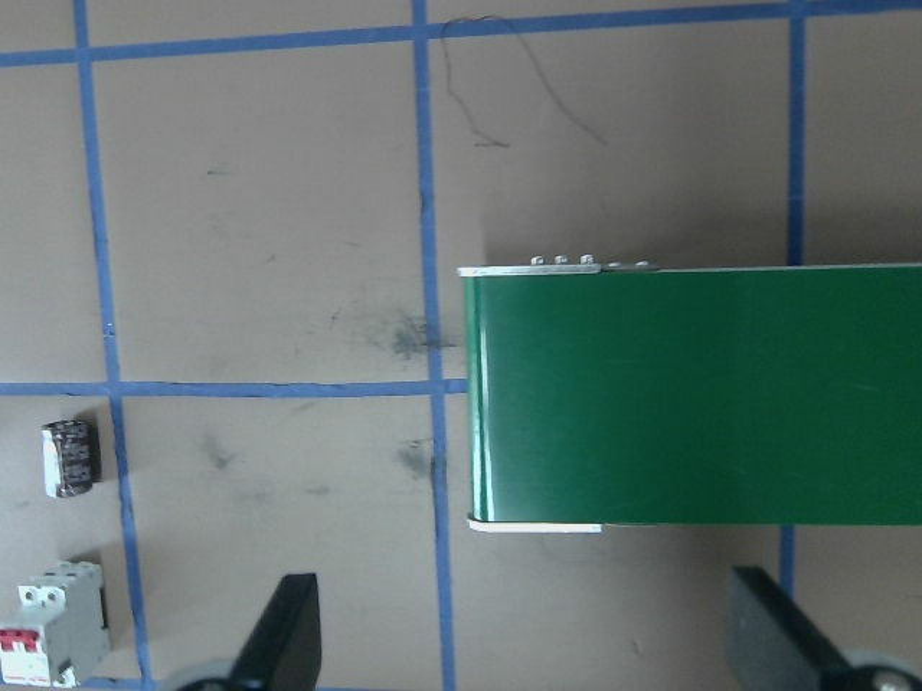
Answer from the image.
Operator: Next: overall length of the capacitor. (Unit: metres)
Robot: 0.056 m
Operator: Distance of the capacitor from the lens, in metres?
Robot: 0.479 m
